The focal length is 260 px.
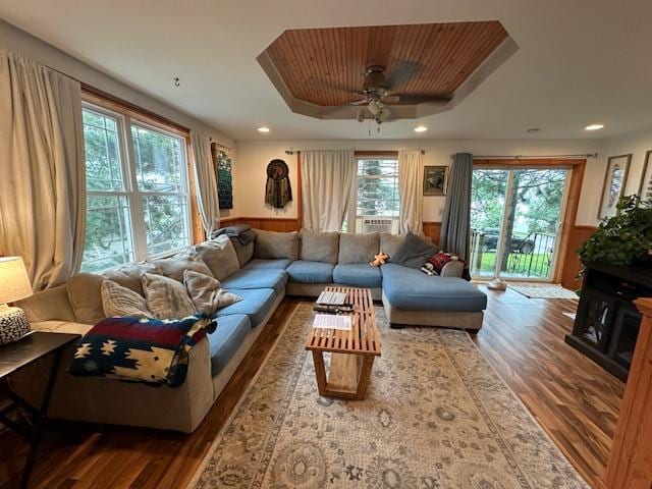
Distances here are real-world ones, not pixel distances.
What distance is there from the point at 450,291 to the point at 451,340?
18.6 inches

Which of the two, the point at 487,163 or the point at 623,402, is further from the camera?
the point at 487,163

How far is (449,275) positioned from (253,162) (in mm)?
3502

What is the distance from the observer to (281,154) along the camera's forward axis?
14.4 ft

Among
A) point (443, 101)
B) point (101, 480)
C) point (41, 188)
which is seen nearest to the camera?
point (101, 480)

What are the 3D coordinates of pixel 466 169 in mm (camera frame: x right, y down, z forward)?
(2118, -1132, 3955)

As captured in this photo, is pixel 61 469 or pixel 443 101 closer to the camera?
pixel 61 469

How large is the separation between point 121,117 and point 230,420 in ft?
8.43

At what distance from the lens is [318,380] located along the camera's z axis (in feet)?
5.72

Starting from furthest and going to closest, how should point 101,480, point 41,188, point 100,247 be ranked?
point 100,247, point 41,188, point 101,480

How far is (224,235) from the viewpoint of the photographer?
11.0ft

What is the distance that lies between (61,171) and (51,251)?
0.50 meters

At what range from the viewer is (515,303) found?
3.52 metres

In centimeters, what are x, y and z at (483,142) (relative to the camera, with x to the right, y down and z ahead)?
(241, -157, 401)

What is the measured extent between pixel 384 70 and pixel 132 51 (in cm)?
180

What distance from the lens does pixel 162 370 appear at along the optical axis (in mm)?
1259

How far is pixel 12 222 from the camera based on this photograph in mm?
1494

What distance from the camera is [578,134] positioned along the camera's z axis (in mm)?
3553

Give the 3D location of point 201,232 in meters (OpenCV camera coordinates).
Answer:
(-1.62, -0.15, 3.40)

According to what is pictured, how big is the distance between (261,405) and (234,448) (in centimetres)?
30

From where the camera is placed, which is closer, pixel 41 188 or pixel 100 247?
pixel 41 188

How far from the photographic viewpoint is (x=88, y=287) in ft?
5.42

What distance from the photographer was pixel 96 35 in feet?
4.98
